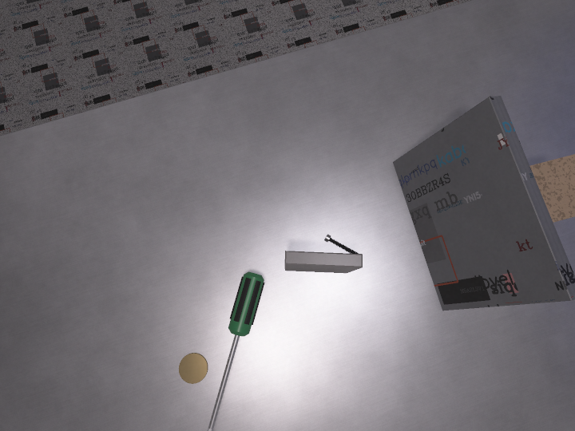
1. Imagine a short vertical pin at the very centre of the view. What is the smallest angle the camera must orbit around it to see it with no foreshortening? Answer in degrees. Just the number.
78
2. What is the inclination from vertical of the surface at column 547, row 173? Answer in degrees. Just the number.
90
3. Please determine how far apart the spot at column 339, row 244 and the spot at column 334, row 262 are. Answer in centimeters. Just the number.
6.9
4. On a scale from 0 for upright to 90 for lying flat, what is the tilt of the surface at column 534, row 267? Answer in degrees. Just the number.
21
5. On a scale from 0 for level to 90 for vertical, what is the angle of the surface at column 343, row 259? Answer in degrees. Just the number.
0
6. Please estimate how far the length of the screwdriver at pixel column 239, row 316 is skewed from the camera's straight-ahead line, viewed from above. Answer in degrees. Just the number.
14
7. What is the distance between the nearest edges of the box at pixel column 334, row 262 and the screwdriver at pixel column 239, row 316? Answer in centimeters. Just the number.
1.9
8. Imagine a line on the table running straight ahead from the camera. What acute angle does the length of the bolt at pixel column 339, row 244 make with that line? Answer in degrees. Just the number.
61
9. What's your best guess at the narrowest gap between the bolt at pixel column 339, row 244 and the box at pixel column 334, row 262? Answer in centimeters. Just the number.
0.7
